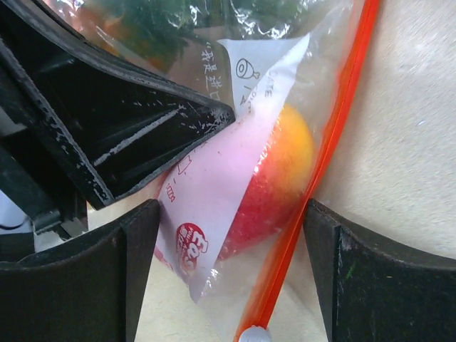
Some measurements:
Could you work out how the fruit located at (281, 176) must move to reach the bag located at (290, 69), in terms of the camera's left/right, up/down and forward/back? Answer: 0.5 centimeters right, then 4.8 centimeters up, then 0.2 centimeters forward
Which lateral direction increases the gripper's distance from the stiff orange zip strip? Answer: left
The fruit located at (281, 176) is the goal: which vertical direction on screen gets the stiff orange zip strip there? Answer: up
